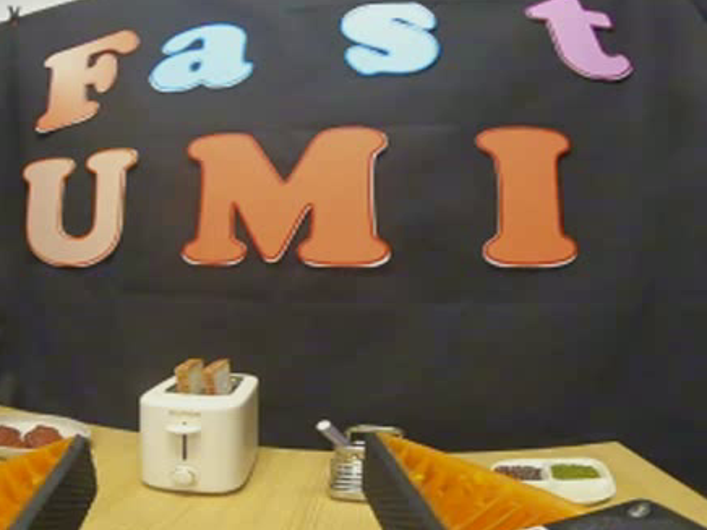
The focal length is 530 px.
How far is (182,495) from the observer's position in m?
0.61

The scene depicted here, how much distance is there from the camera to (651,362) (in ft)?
3.04

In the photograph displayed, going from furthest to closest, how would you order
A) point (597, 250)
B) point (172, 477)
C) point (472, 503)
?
point (597, 250)
point (172, 477)
point (472, 503)

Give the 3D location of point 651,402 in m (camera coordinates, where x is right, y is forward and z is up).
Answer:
(0.622, 0.917, -0.306)

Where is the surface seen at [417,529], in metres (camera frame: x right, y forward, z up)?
(0.017, 0.099, -0.063)

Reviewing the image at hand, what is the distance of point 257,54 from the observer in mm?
1060

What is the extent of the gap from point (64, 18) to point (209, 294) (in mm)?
972

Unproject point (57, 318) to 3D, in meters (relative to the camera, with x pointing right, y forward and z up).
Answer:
(-0.661, 1.060, -0.144)

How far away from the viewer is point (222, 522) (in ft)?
1.77

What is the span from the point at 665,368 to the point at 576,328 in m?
0.24

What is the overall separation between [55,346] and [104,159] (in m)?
0.51

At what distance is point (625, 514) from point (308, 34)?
3.814ft

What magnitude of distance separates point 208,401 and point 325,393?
1.264 ft

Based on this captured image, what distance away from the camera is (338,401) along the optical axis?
3.196ft

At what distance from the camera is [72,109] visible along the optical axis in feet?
3.62

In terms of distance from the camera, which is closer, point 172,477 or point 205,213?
point 172,477

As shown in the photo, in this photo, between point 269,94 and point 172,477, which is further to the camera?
point 269,94

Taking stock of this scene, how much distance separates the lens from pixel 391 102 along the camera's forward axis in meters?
1.02

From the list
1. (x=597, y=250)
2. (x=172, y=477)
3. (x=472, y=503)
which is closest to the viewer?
(x=472, y=503)

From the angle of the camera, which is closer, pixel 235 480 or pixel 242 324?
pixel 235 480

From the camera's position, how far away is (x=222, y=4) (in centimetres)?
108.6

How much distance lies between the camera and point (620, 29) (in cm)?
100.4

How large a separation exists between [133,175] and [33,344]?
1.700ft
